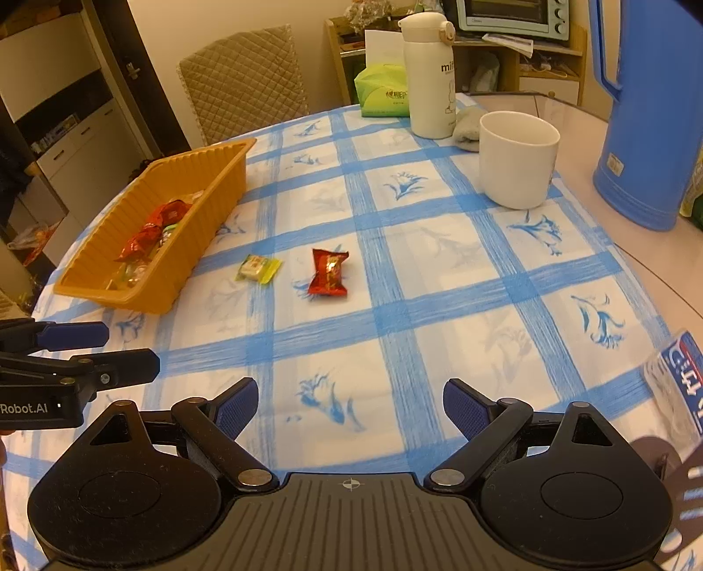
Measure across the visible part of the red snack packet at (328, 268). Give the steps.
Actual size ≈ 4.0 cm
Edge pixels: (327, 295), (330, 251)
Size in pixels = √((330 − 327)² + (295 − 251)²) = 44 px
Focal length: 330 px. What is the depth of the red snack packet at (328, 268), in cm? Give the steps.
Distance from the camera = focal length × actual size / size in pixels = 330 × 4.0 / 44 = 30.0 cm
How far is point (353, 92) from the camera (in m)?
0.893
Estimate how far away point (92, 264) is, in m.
0.343
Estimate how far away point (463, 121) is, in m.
0.389
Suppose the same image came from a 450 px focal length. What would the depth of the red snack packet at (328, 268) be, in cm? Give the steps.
Distance from the camera = focal length × actual size / size in pixels = 450 × 4.0 / 44 = 40.9 cm
